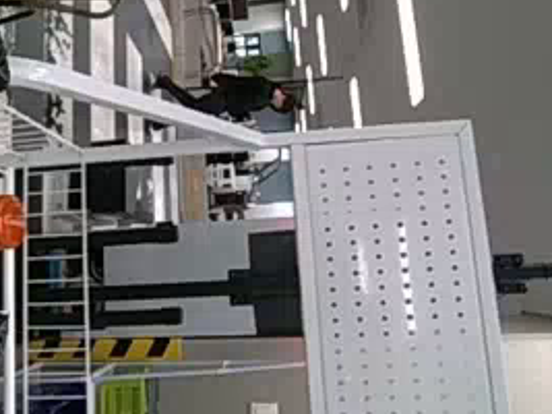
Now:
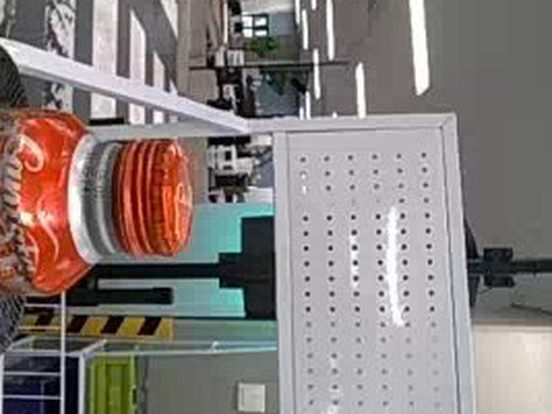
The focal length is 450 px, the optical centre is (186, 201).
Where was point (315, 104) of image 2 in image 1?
[310, 120]
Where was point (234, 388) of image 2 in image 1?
[247, 407]
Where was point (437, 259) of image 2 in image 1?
[462, 265]
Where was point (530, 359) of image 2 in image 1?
[545, 366]
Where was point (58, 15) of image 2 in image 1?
[57, 41]
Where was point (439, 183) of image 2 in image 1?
[459, 190]
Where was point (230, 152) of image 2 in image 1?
[229, 170]
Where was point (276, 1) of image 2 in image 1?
[267, 20]
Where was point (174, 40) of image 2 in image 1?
[169, 62]
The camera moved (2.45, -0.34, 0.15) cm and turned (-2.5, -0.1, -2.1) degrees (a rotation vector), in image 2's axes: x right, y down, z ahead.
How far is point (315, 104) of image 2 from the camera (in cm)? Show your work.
Match in image 1: (310, 120)
Lens distortion: small
With the camera's turn undone = (310, 120) rotated by (2.5, 0.1, 2.1) degrees = (315, 104)
Shift in x = 315 - 315 = 0 px, too small to triangulate
Depth by eye ≈ 764.5 cm
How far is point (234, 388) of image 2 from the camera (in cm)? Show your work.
Match in image 1: (247, 407)
Lens distortion: small
With the camera's turn undone = (247, 407) rotated by (2.5, 0.1, 2.1) degrees = (240, 386)
Shift in x = 240 - 234 = 6 px, too small to triangulate
Depth by eye ≈ 206.6 cm
